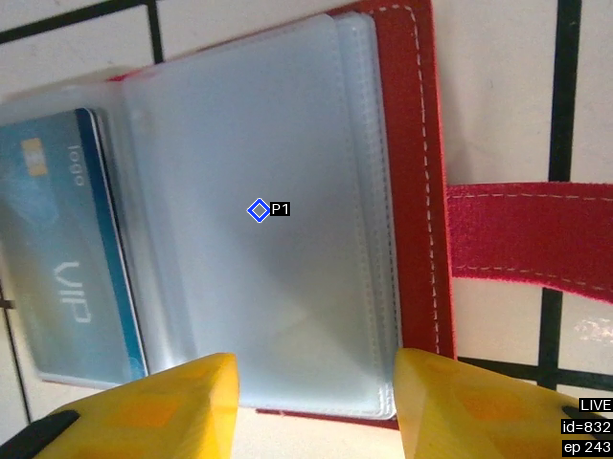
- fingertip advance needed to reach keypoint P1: 0.018 m
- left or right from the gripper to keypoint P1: left
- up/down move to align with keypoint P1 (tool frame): 0.036 m up
